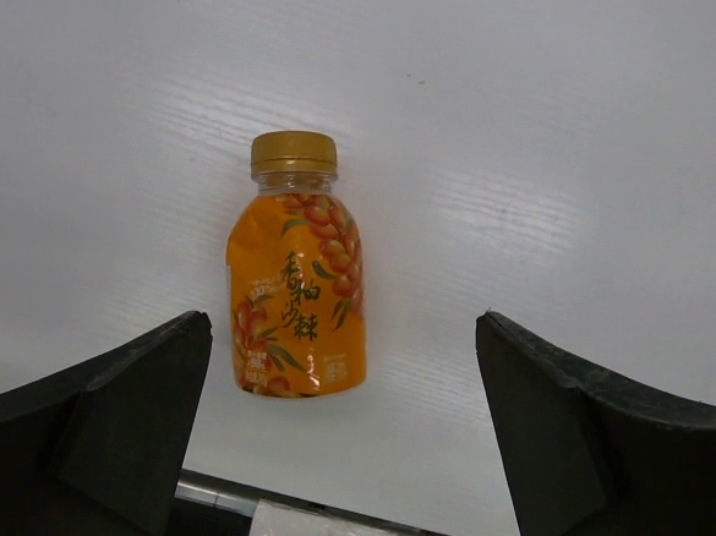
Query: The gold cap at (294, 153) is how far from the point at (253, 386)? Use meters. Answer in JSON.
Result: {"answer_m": 0.102}
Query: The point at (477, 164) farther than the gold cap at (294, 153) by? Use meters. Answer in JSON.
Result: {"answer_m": 0.048}
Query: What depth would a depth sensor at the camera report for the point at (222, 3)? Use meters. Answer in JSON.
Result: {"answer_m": 0.236}
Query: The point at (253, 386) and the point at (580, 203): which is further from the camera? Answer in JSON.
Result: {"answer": "point at (580, 203)"}
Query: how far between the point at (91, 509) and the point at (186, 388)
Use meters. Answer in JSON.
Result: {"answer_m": 0.048}
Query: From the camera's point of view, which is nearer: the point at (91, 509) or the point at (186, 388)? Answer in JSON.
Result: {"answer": "point at (91, 509)"}
